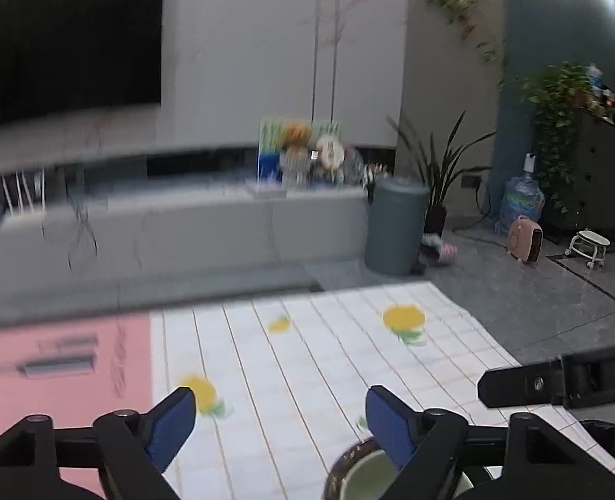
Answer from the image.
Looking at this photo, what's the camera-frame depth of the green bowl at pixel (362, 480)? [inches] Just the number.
9.4
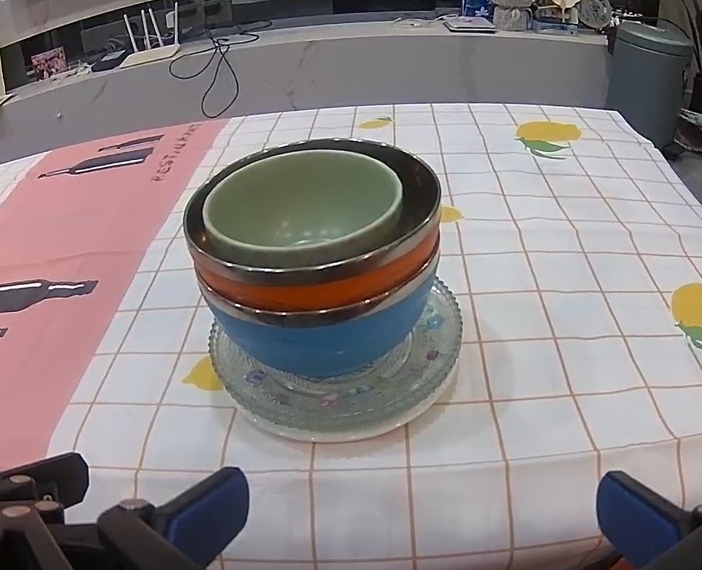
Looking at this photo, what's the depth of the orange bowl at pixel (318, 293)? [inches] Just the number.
9.0
